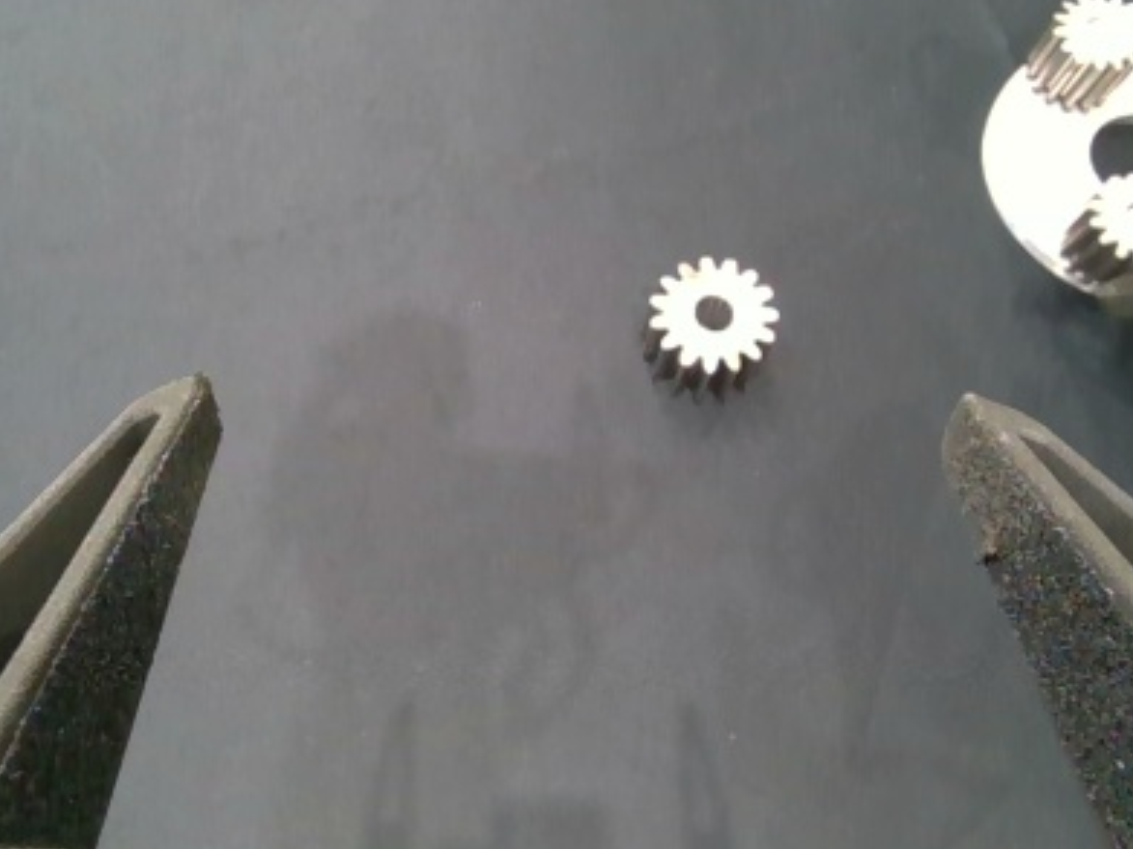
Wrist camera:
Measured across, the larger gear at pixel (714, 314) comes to 48 mm.
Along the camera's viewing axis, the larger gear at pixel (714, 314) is 386 mm out.
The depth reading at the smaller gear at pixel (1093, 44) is 410 mm.
